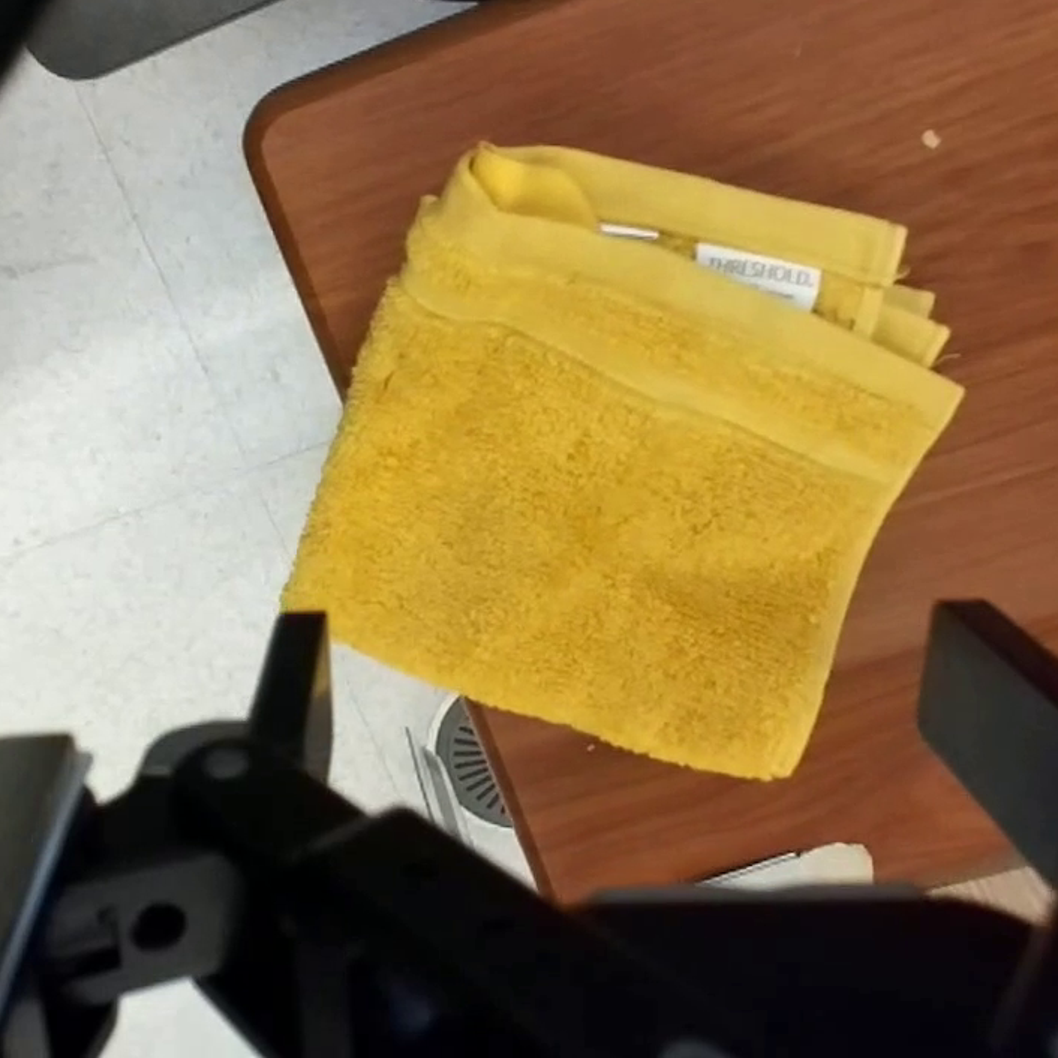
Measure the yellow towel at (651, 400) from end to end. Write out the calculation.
Physical size: about 18.2 cm
Edge pixels: (550, 720), (720, 186)
Size in pixels = sqrt((720 - 550)^2 + (720 - 186)^2) = 560 px
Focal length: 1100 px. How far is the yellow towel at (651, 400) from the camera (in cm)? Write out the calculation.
Distance = focal length * physical size / size in pixels = 1100 * 18.2 / 560 = 35.8 cm
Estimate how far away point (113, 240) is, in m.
1.164
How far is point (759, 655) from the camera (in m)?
0.362
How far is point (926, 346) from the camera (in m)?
0.331
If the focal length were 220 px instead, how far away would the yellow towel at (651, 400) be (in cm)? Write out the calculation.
Distance = focal length * physical size / size in pixels = 220 * 18.2 / 560 = 7.2 cm
